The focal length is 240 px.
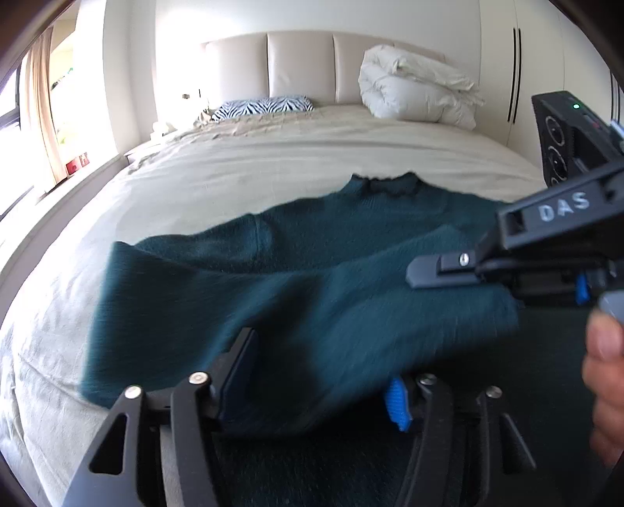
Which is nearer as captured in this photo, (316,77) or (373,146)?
(373,146)

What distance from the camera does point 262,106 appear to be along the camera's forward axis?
3.684ft

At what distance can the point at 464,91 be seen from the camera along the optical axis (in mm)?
785

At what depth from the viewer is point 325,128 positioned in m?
0.77

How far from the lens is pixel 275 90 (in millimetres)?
1262

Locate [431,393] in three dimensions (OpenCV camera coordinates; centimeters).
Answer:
(4.0, 4.1, 6.5)

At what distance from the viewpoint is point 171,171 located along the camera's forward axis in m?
0.51

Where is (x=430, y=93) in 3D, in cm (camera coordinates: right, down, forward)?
(58.3, -85.6, 82.0)

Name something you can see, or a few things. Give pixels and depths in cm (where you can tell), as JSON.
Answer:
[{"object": "dark teal sweater", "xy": [312, 281]}, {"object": "folded white duvet", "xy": [413, 86], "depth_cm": 81.6}, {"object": "padded headboard", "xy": [300, 67], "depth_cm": 116.6}, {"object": "beige bed sheet", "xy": [241, 175], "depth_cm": 44.8}, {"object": "zebra-print pillow", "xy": [265, 107], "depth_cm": 112.4}]

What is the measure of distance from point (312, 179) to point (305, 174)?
0.094ft

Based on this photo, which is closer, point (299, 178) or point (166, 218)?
point (166, 218)

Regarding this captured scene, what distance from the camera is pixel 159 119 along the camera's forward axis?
1.34 metres

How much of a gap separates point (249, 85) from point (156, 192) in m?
1.31

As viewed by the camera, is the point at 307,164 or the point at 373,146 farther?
the point at 373,146

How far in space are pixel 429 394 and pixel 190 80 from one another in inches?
79.86

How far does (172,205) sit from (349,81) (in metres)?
1.52

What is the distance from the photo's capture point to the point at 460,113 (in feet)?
2.88

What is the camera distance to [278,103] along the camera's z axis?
1131 mm
